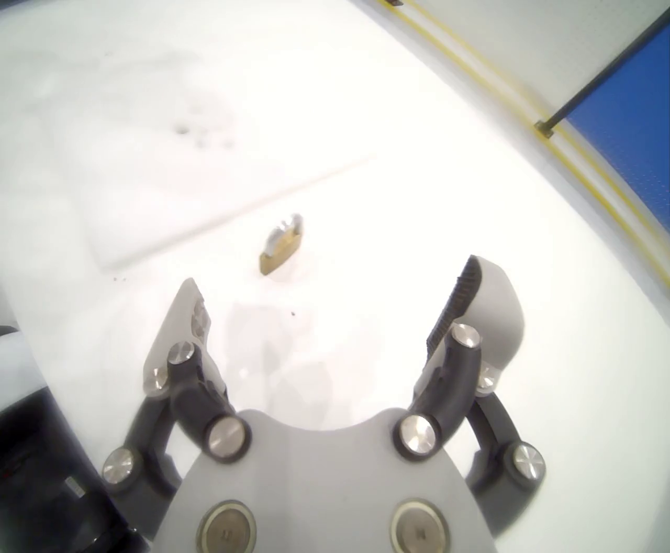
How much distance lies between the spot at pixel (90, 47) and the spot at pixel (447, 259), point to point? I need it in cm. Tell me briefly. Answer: Approximately 50.9 cm.
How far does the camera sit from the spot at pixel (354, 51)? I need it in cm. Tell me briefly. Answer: 38.7 cm.
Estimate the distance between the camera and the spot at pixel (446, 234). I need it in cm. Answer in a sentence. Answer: I'd estimate 29.4 cm.
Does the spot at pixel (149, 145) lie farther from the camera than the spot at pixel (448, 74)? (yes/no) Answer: No
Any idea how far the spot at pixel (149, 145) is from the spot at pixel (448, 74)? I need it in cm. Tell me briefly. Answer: Roughly 190.4 cm in a straight line.
